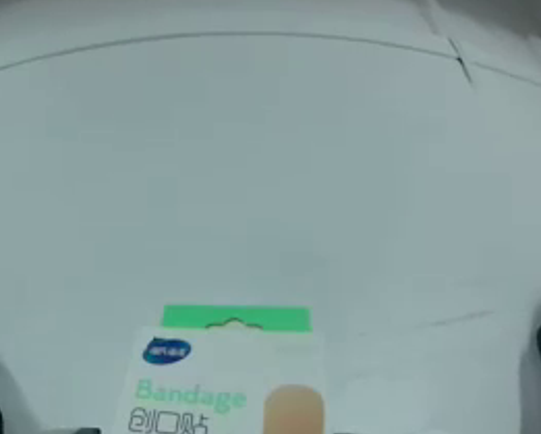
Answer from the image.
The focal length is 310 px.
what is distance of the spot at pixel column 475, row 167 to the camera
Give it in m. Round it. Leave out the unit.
1.16
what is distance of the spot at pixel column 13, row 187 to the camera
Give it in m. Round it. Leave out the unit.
0.76
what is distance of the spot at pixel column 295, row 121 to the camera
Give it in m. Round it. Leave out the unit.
1.04
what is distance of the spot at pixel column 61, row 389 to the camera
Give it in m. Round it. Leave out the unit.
0.61
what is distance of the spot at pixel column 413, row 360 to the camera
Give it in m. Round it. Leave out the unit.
0.84
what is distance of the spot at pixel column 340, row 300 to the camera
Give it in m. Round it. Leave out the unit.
0.86
